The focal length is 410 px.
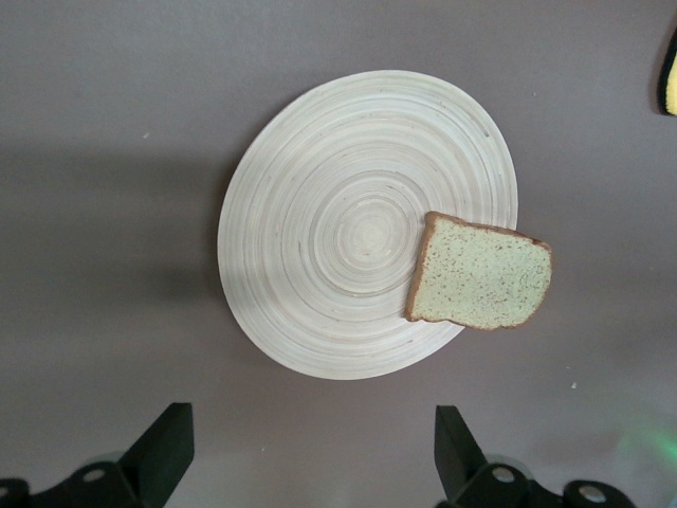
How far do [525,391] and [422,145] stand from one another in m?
0.419

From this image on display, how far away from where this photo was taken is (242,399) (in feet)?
1.427

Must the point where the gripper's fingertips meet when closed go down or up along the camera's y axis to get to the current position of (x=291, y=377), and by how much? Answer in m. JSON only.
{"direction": "down", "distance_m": 0.067}

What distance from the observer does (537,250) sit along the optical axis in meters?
0.410

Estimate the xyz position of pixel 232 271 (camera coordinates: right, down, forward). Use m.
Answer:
(-0.092, 0.011, 0.344)

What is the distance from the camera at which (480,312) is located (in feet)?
1.403

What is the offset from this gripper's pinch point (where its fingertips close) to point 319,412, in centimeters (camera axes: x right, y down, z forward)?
(-1.5, 11.7, 31.4)

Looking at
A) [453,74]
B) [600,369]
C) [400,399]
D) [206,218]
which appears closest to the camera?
[206,218]

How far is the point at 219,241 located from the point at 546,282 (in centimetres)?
32.7

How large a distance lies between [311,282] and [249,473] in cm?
25.5

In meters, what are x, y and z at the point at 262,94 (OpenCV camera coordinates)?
(-0.064, -0.134, 0.333)

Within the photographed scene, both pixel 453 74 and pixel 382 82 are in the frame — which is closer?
pixel 382 82

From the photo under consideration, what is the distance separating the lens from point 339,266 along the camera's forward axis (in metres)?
0.402

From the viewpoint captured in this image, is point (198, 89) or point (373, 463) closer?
point (198, 89)

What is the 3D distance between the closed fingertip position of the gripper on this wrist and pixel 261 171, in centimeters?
21.1

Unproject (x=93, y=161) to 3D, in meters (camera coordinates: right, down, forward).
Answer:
(-0.188, -0.074, 0.309)

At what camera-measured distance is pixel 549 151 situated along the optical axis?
0.452 meters

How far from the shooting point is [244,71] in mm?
321

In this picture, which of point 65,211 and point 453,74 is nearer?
point 65,211

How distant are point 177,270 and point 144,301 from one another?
0.131 ft

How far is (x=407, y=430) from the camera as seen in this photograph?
54.1cm

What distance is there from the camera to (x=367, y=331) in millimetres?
432

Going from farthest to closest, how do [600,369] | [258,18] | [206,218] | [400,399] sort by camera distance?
[600,369]
[400,399]
[206,218]
[258,18]

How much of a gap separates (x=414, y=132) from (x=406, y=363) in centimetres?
23.9

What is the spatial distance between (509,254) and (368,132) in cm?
18.8

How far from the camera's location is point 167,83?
0.306 m

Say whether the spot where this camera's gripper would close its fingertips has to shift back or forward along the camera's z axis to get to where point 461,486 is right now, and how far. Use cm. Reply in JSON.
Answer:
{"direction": "back", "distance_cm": 5.0}
